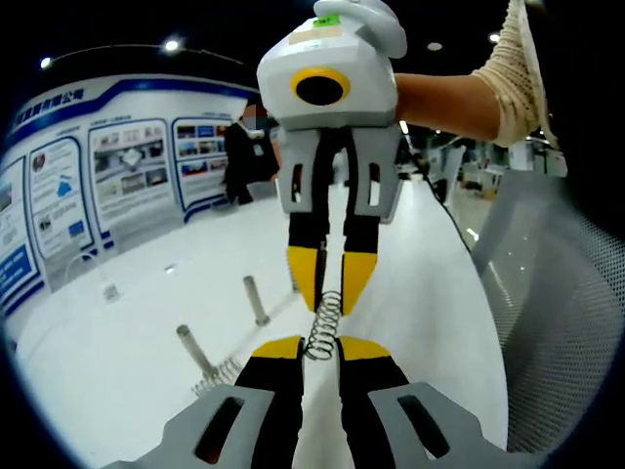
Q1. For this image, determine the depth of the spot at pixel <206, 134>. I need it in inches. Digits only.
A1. 80.7

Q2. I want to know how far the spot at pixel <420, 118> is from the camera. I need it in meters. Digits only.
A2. 0.168

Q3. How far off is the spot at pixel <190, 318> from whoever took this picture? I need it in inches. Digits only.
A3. 8.9

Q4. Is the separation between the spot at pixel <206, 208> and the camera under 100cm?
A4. no

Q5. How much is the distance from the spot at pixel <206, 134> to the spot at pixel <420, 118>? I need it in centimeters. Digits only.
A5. 264.4

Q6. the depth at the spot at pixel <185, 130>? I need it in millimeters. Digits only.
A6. 1775

